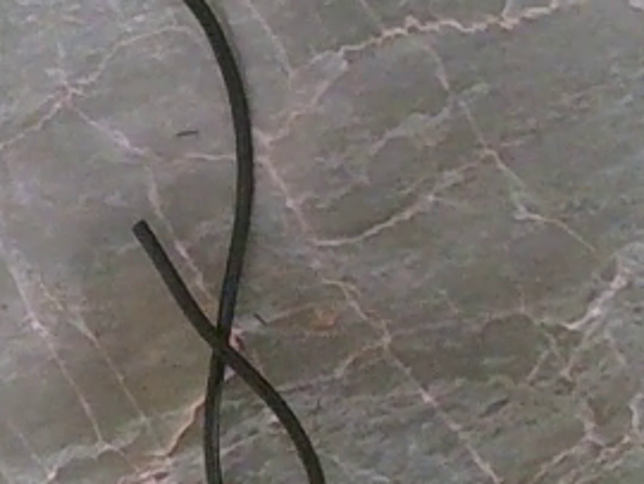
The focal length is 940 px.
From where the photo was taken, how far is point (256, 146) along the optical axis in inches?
4.32

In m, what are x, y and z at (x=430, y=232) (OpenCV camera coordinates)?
(0.012, -0.001, 0.110)

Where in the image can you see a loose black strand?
(242, 151)

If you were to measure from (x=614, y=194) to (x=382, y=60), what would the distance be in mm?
30

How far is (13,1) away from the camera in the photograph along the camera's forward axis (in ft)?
0.35

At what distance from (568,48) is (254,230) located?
0.132 ft

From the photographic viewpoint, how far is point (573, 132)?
0.350ft

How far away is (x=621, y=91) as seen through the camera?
0.10 meters

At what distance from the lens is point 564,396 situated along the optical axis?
0.11 meters

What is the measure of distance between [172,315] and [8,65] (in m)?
0.04

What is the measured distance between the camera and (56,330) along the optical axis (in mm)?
116

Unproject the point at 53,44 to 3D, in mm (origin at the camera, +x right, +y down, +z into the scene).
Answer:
(-32, -24, 109)

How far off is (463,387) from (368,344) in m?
0.01

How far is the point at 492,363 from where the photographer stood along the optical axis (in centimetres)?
11.3

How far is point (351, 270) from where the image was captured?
0.11 m
